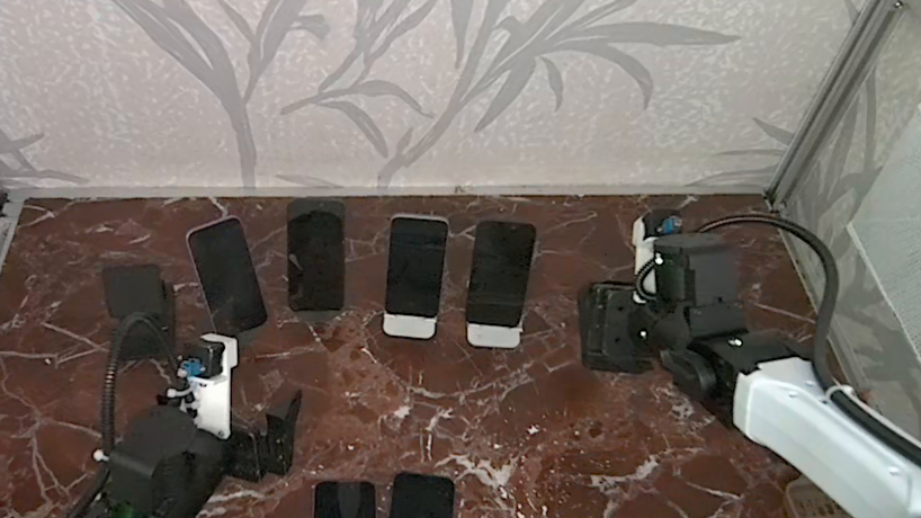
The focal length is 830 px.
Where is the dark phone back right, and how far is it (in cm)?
(498, 307), 105.1 cm
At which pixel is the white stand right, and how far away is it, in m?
(480, 335), 1.075 m
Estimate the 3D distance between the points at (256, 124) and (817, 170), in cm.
82.3
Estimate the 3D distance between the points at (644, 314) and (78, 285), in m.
0.745
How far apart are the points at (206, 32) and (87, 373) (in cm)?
46.6
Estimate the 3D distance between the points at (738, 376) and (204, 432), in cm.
46.0
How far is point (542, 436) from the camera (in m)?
0.995
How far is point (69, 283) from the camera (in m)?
1.145
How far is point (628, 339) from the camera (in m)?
0.834
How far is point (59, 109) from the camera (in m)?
1.172
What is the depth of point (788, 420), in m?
0.587
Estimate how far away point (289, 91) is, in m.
1.157
